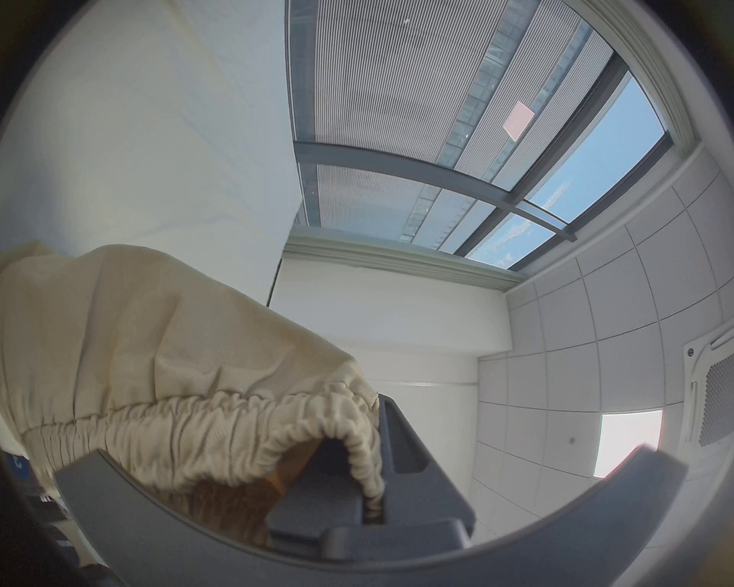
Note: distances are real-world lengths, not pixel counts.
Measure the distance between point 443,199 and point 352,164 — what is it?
0.722 m

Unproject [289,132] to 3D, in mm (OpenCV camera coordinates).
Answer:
(-415, -879, 849)

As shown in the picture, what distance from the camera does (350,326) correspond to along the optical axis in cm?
191.1

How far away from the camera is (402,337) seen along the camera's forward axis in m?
1.953

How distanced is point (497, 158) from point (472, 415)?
10.045ft

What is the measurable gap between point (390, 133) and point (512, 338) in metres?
2.525

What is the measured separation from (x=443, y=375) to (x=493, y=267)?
154.5cm

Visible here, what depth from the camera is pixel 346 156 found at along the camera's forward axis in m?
1.096

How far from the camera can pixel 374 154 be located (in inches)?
44.55

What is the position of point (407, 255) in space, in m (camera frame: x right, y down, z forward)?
(0.380, -0.356, 1.804)

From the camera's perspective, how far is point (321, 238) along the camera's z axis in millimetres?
1656

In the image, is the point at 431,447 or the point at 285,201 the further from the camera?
the point at 431,447

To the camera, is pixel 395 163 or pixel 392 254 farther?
pixel 392 254

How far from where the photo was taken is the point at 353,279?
2.031 m

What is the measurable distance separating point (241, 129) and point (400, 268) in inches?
69.20

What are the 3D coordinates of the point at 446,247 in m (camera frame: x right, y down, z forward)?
(0.821, -0.470, 1.918)

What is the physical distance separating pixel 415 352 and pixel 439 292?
0.802 m

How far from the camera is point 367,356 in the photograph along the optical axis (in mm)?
2433

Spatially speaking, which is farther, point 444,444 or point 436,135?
point 444,444

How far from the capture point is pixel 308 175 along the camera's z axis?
48.31 inches

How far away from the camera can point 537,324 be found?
5.797 feet

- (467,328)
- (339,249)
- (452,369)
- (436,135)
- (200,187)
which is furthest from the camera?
(452,369)

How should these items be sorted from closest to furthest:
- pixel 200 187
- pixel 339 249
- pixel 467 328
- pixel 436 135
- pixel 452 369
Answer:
pixel 200 187 < pixel 436 135 < pixel 339 249 < pixel 467 328 < pixel 452 369
